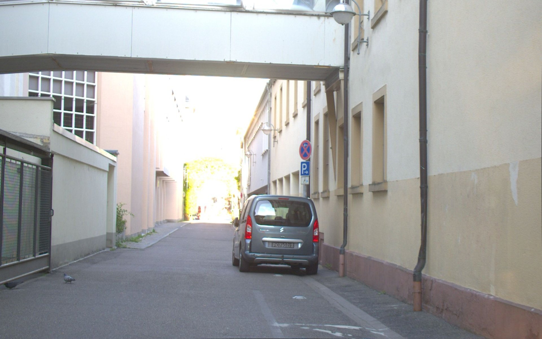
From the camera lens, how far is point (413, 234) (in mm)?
14328

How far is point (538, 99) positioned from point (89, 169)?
16752mm

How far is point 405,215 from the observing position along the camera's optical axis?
15.0 metres

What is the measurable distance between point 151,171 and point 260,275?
2178 cm

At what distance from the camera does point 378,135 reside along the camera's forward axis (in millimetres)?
17688

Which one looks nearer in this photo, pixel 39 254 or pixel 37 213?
pixel 39 254

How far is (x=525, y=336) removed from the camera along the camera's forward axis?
28.4ft

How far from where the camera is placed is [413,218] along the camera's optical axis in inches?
566

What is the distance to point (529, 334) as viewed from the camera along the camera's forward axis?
8.64m

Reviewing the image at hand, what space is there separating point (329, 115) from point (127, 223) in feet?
32.3

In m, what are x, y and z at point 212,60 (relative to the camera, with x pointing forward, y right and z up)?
(20.51, -1.20, 2.23)

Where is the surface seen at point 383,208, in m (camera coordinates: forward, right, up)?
(17.07, 2.01, -0.74)

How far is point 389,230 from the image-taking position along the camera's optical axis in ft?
53.9

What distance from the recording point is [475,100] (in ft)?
35.3

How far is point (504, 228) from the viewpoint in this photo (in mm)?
9528

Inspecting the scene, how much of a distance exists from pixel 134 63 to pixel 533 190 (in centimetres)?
1357

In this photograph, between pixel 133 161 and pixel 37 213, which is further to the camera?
pixel 133 161

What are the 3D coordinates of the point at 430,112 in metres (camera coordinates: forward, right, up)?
(12.62, 2.10, 0.69)

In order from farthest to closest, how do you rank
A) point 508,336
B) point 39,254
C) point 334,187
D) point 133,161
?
point 133,161, point 334,187, point 39,254, point 508,336

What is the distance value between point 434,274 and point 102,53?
10232 mm

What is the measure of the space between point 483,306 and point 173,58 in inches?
464

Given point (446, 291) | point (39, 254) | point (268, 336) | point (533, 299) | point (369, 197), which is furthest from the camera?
point (369, 197)

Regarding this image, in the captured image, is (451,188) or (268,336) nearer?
(268,336)
